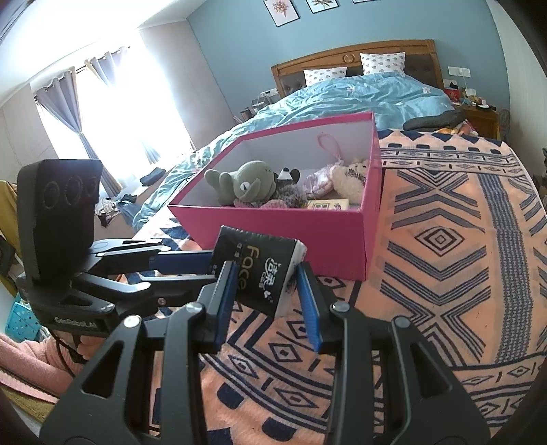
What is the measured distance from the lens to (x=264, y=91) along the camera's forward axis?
2266 millimetres

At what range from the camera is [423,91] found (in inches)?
36.73

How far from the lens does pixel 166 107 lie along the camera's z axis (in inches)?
84.15

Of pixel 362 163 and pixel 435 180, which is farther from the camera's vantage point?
pixel 362 163

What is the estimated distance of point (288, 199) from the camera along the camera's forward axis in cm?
30.0

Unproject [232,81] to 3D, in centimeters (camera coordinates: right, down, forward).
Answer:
(-43.9, -176.9, 238.0)

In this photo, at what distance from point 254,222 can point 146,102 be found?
8.567 feet

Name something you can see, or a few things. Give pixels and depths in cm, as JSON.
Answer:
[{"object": "pack", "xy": [263, 271], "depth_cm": 11.8}]

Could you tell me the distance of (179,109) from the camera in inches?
86.48

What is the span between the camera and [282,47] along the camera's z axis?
1733mm

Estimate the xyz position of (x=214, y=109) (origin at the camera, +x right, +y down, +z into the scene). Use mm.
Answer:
(-688, -1435, 2546)

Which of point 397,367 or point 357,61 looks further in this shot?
point 357,61

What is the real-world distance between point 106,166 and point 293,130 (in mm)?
2365

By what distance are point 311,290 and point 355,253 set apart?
0.11 metres

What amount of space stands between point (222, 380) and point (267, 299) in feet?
0.51

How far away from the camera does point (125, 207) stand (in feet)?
5.90

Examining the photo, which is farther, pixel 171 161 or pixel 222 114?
pixel 222 114

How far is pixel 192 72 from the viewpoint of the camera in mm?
2175
